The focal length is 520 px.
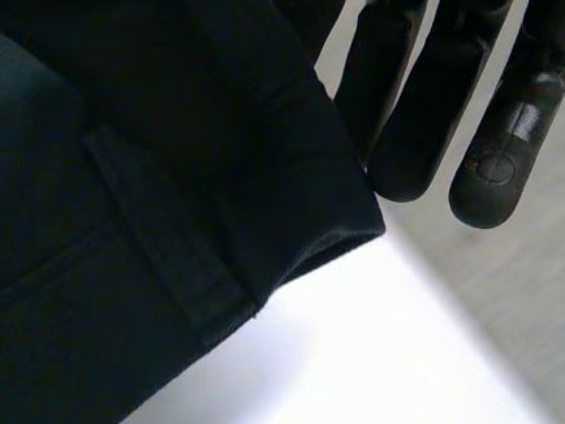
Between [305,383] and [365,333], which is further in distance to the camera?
[365,333]

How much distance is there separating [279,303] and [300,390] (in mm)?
71

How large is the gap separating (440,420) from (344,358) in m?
0.116

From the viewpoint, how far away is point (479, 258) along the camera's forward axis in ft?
1.926

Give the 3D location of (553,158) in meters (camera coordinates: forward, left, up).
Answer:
(0.532, -0.294, 0.059)

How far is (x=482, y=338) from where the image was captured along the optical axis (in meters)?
0.597

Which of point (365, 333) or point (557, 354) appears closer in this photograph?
point (365, 333)

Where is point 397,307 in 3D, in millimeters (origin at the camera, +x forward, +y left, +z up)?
(527, -120, -100)

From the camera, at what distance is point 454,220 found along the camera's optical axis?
1.960 ft

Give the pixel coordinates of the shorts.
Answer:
(46,232)

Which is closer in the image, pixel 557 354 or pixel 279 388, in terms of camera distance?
pixel 279 388

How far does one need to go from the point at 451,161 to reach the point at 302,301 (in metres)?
0.285

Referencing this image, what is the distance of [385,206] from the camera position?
642mm

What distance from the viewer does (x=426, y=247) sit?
0.620 meters

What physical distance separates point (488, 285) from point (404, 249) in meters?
0.110

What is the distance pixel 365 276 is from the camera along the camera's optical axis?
20.55 inches

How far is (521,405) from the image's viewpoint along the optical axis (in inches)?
22.82

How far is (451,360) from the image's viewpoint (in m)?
0.530
